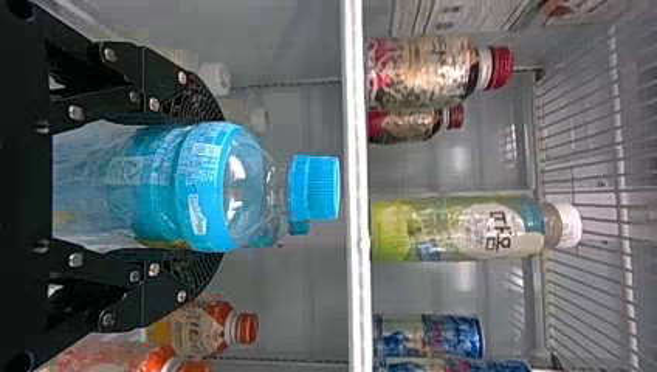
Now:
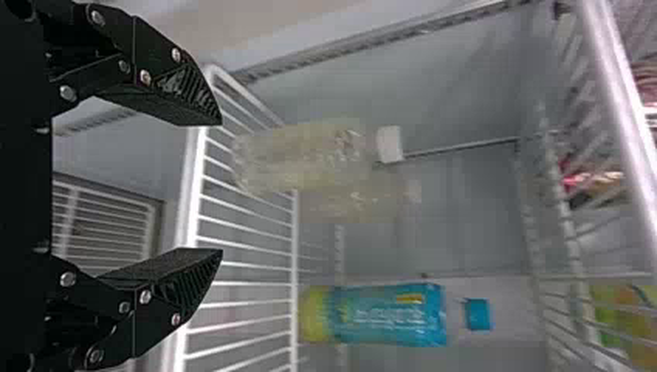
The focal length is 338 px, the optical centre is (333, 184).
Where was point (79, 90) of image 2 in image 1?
on the gripper
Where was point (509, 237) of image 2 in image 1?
hidden
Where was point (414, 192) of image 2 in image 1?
[257, 121]
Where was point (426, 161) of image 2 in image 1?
[289, 91]
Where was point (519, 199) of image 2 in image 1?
hidden
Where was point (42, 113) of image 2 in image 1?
on the gripper
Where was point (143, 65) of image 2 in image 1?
on the gripper
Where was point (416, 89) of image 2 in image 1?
[257, 24]
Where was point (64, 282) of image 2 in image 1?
on the gripper
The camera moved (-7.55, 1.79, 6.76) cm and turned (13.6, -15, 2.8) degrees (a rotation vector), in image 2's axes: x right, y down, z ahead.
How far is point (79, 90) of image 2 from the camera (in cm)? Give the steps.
Same point in image 1: it moves with the camera, so can't triangulate
Depth by eye ~ 10.1 cm
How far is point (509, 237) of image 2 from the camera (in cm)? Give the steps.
Same point in image 1: hidden, so can't triangulate
Depth by eye ~ 48.8 cm
